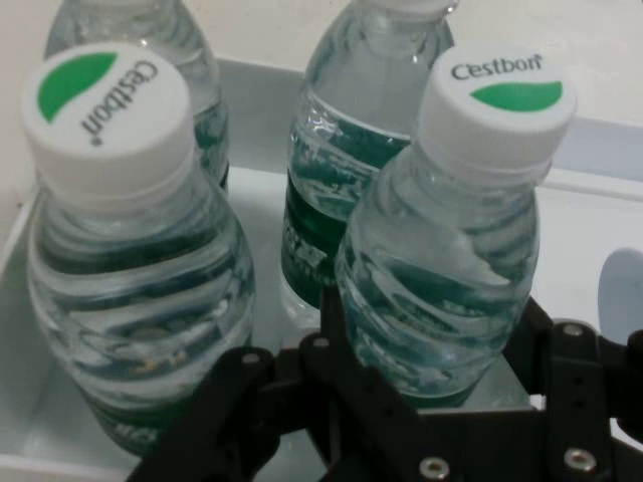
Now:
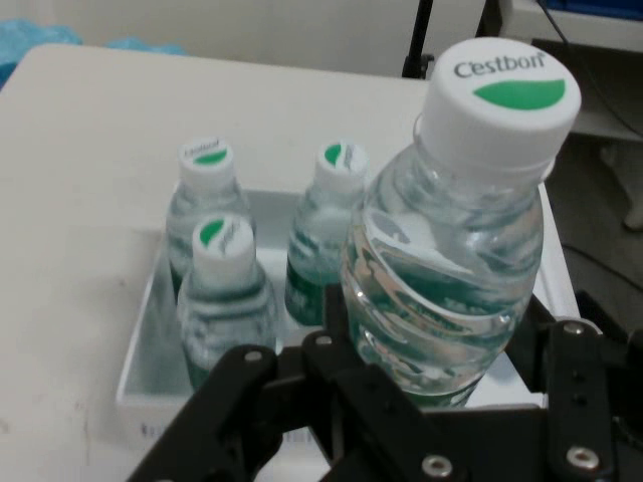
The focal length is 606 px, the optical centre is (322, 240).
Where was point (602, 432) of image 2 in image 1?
on the gripper
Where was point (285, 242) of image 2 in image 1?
[285, 162]
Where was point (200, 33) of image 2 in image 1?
out of view
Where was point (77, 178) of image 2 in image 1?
out of view
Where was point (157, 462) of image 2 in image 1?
on the gripper
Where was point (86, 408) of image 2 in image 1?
out of view
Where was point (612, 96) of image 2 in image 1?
out of view
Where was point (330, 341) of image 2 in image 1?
on the gripper
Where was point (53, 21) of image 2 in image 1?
out of view
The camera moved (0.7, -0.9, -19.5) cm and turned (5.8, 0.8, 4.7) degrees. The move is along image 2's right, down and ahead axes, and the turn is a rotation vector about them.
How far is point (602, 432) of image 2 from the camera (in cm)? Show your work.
Match in image 1: it moves with the camera, so can't triangulate
Depth by eye ≈ 10.1 cm
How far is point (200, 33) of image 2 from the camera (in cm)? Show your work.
Match in image 1: out of view, so can't triangulate
Depth by eye ≈ 113.6 cm
